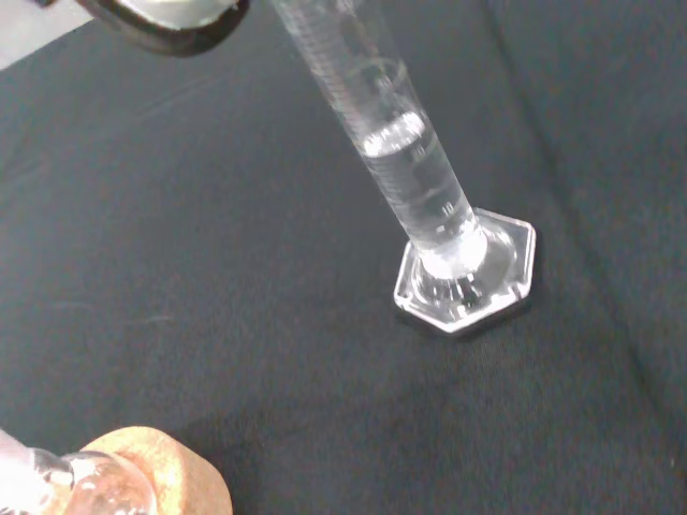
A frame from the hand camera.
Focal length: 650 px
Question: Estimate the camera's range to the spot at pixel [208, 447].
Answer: Somewhere near 27.5 cm.

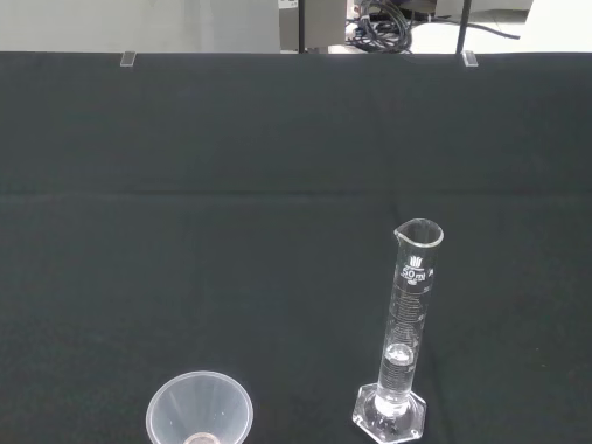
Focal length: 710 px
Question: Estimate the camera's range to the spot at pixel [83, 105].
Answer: Somewhere near 93.3 cm.

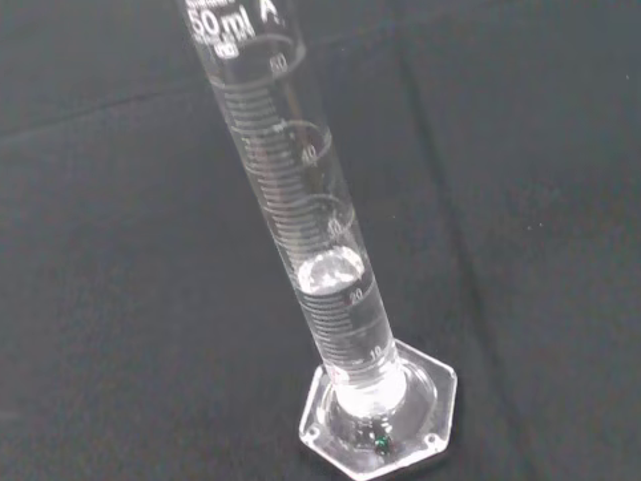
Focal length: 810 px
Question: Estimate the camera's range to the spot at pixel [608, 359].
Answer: Somewhere near 29.9 cm.

